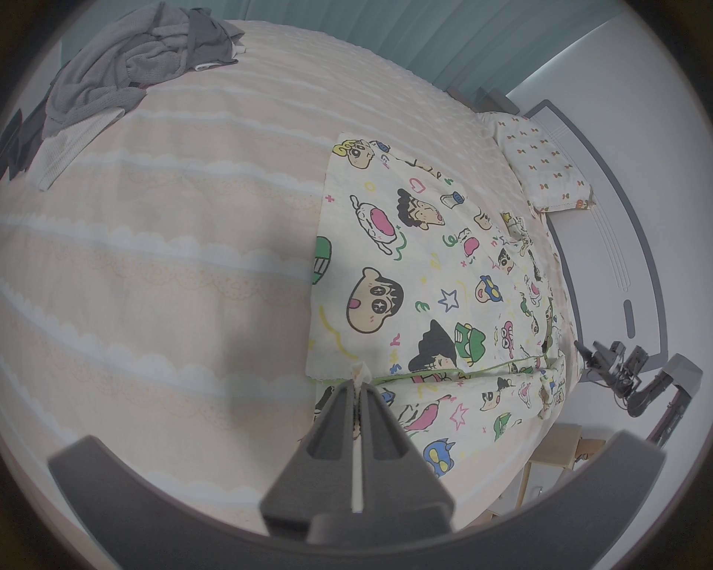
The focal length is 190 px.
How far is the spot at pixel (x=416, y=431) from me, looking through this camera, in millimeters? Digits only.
108
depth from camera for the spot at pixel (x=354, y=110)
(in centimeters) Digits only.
22.6
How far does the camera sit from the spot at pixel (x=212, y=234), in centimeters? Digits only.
11.0
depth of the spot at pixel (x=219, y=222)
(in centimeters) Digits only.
11.3
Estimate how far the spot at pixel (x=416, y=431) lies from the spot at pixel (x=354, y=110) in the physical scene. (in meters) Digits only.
0.383
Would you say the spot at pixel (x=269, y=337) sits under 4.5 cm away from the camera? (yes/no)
no
